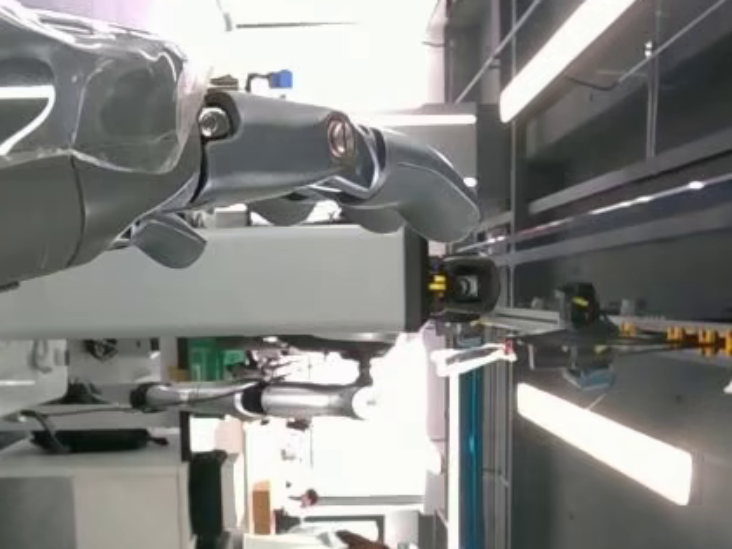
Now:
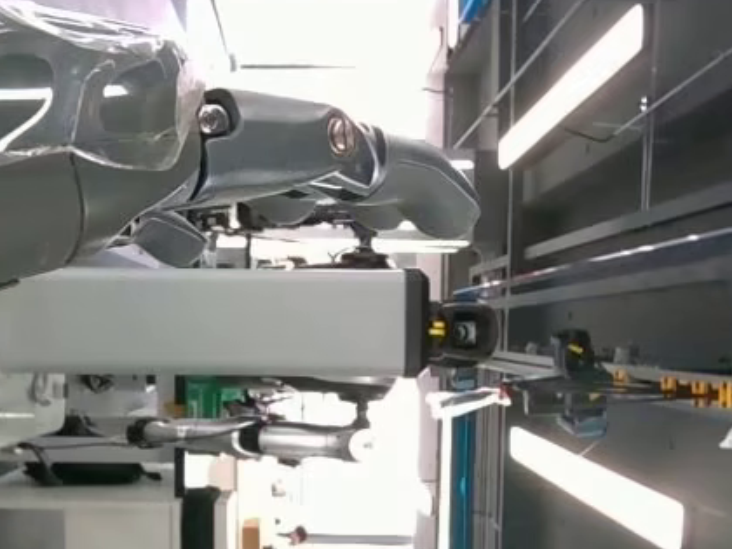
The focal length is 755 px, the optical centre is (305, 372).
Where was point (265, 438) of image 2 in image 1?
[268, 398]
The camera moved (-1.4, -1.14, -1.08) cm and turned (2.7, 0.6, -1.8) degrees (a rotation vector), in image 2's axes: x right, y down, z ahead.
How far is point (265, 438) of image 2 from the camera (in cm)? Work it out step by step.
In image 1: (268, 398)
Lens distortion: small
Corrected for the turn = (268, 398) rotated by (-2.7, -0.6, 1.8) degrees = (259, 432)
Shift in x = 259 - 265 = -6 px, too small to triangulate
Depth ≈ 184.6 cm
